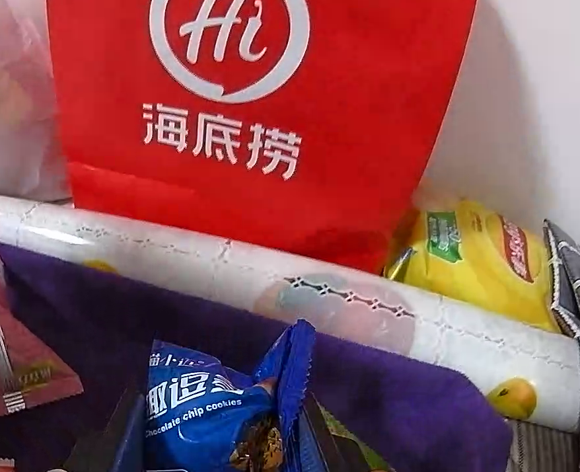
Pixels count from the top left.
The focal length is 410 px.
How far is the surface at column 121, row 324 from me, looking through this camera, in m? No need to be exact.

Roughly 0.20 m.

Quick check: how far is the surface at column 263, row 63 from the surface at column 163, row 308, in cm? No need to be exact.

Roughly 13 cm.

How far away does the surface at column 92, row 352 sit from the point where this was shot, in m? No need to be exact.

Roughly 0.19 m.

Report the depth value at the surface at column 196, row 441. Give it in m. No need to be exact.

Roughly 0.09 m.

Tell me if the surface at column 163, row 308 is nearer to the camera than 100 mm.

No.

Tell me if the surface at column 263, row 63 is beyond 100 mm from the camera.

Yes.

